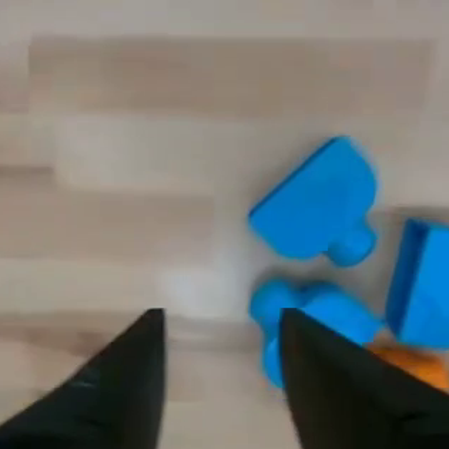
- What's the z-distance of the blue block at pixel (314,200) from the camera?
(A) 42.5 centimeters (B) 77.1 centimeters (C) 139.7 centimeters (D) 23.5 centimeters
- D
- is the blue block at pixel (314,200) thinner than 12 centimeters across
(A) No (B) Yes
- B
